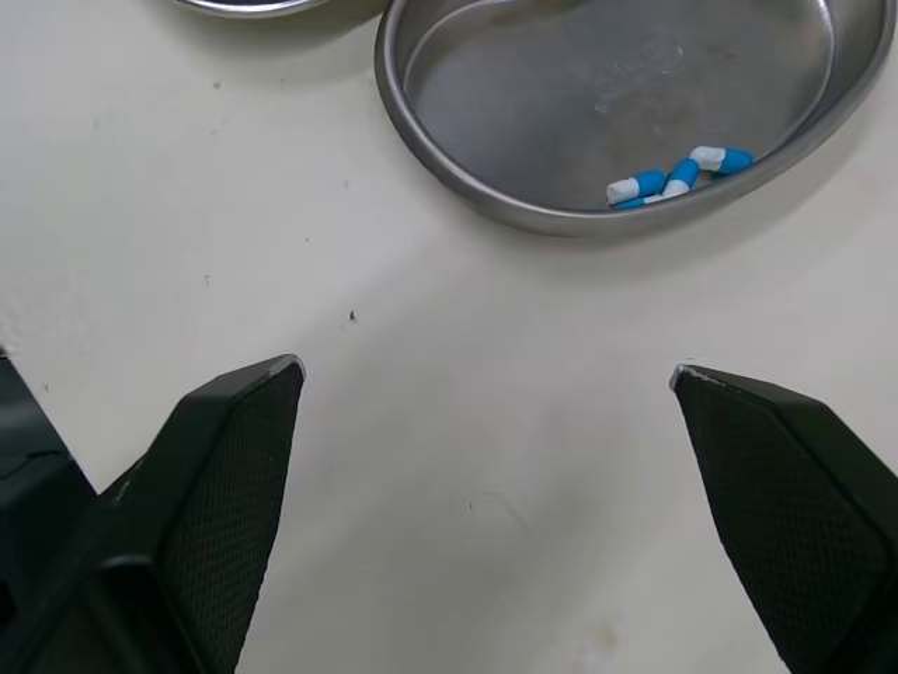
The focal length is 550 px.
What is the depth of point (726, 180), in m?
0.15
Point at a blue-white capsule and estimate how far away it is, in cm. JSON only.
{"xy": [647, 183], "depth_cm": 17.1}
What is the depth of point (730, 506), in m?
0.08
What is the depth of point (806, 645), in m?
0.07
